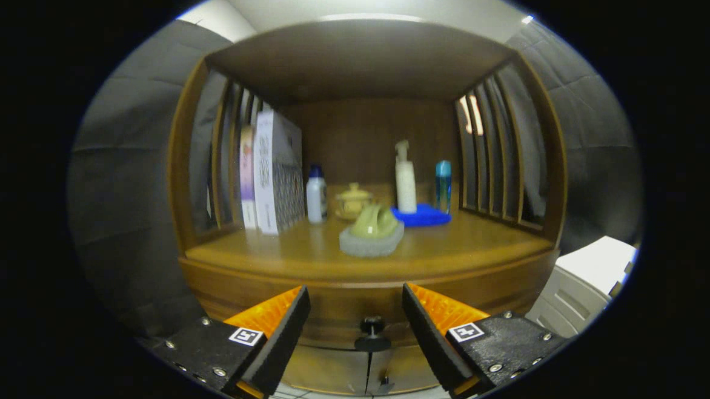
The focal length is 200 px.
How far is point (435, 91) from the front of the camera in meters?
0.416

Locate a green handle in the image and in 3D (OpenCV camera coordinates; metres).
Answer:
[372, 233], at (0.022, 0.048, 0.243)

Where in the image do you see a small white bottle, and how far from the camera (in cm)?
(316,194), 39.1 cm

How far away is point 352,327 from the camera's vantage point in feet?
0.551

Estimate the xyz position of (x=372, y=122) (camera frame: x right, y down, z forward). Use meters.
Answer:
(0.049, -0.241, 0.499)

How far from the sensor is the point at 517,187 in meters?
0.267

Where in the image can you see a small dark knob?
[372,334]

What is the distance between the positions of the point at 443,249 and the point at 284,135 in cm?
36.2

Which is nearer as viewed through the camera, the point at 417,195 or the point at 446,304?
the point at 446,304

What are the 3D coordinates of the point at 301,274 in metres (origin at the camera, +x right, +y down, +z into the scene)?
(-0.055, 0.089, 0.187)

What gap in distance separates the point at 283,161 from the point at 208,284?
28.0 centimetres

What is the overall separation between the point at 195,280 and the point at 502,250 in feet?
1.368

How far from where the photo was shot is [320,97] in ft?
1.532

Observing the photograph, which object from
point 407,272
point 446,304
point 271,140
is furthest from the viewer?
point 271,140

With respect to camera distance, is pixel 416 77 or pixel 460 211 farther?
pixel 460 211

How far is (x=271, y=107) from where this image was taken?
0.478 m

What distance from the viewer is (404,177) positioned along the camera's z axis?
1.421 feet

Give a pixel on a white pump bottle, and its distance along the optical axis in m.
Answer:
[405,181], 0.434 m

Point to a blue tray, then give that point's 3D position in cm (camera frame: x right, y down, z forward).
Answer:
[424, 216], at (13.2, 3.6, 36.2)

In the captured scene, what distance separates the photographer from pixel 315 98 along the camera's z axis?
475mm

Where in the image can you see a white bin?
(583, 281)

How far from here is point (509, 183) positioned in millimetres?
293

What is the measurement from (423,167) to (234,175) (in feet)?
1.507
